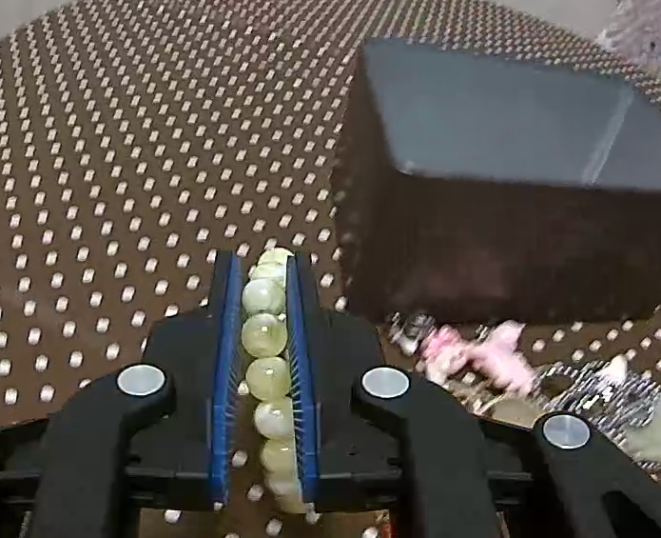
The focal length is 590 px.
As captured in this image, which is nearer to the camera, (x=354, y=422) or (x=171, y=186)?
(x=354, y=422)

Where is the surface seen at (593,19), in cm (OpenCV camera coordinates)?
(53.8, -45.8, 101.0)

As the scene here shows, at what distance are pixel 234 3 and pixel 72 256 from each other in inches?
10.73

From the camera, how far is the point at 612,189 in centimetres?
17.6

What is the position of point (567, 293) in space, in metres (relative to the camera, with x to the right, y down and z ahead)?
(0.089, 0.013, 0.210)

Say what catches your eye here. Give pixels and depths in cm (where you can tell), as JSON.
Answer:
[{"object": "pale green bead bracelet", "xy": [267, 373]}, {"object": "dotted table", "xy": [89, 144], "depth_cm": 24.9}]

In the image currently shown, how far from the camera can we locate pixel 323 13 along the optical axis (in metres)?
0.405

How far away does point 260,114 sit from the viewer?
0.294 meters

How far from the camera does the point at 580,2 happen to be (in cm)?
98.3

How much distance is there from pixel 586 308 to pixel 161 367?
0.186 metres

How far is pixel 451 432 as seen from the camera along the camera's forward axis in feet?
0.233

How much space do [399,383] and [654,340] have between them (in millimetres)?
195

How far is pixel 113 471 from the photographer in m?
0.061

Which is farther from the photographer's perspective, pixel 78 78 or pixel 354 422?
pixel 78 78

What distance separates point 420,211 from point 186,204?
0.344ft

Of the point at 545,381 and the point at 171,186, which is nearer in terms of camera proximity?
the point at 545,381

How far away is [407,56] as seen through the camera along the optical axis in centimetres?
22.1

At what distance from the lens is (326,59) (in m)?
0.352
